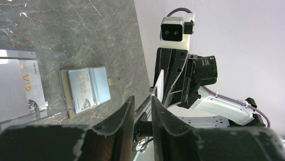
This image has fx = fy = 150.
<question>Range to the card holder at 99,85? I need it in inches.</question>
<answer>15.2</answer>
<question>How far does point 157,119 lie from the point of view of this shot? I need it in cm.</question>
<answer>8.9</answer>
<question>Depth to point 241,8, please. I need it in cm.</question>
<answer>63.7</answer>
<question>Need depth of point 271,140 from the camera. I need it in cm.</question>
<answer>3.1</answer>
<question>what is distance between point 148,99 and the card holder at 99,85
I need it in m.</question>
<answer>0.419</answer>
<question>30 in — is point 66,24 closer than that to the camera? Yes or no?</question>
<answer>Yes</answer>
